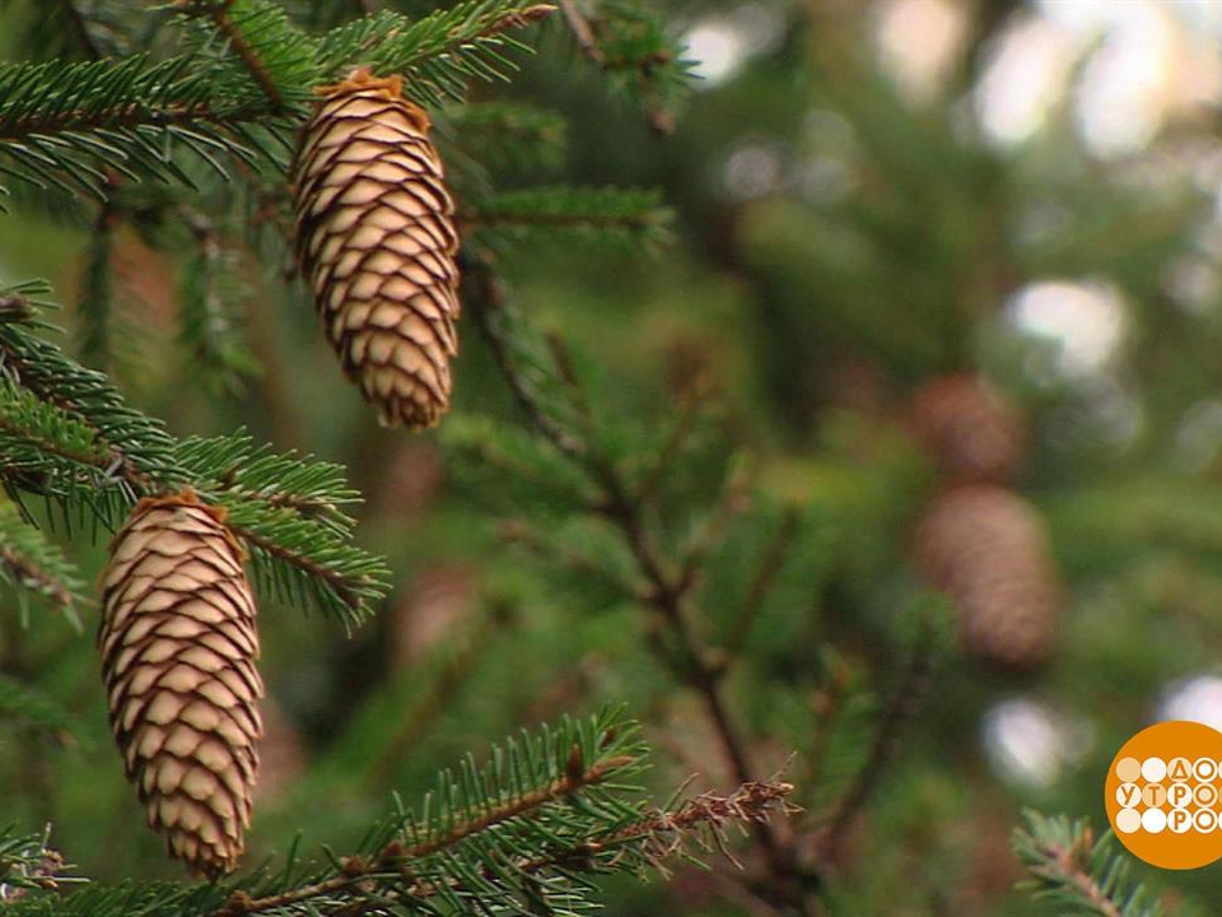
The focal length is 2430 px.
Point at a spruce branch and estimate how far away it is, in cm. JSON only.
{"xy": [651, 561], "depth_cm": 97.4}
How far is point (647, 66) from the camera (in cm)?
79.3
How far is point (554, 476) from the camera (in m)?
0.986
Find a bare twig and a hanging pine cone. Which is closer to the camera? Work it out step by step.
Bare twig: pixel (881, 743), depth ≈ 93.3 cm
Hanging pine cone: pixel (183, 676), depth ≈ 66.6 cm
Compare the depths: 66.6 < 93.3
Closer: hanging pine cone
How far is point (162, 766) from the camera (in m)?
0.657
